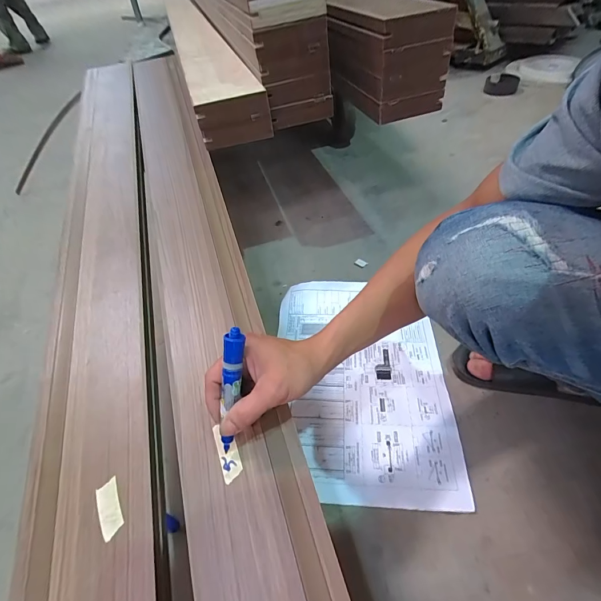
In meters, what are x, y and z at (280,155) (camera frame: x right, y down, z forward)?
(-0.069, -0.510, 1.200)

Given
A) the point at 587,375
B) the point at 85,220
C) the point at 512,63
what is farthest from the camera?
the point at 512,63

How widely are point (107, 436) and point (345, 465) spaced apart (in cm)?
32.3

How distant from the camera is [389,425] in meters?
0.534

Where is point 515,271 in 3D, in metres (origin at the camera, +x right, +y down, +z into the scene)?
(0.150, -0.021, 0.239)

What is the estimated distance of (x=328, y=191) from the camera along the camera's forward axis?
1016mm

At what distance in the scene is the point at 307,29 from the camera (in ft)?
1.877

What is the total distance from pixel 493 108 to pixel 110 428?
165.6 centimetres

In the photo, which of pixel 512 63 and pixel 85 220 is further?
pixel 512 63

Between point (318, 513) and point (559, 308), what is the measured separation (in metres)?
0.269

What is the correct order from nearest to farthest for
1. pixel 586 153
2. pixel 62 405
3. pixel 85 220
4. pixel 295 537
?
pixel 586 153, pixel 295 537, pixel 62 405, pixel 85 220

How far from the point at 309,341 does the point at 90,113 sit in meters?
0.761

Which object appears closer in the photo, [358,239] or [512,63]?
[358,239]

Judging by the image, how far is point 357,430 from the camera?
0.533m

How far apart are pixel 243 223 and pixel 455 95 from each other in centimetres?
104.9

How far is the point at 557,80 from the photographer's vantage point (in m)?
1.384

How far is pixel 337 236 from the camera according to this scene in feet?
2.930

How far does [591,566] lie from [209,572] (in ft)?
1.462

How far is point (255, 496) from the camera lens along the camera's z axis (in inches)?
13.08

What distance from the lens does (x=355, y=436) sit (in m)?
0.529

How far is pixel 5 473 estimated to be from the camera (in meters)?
0.547

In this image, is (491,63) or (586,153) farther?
(491,63)

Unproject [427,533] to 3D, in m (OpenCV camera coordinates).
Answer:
(0.164, 0.302, 0.442)
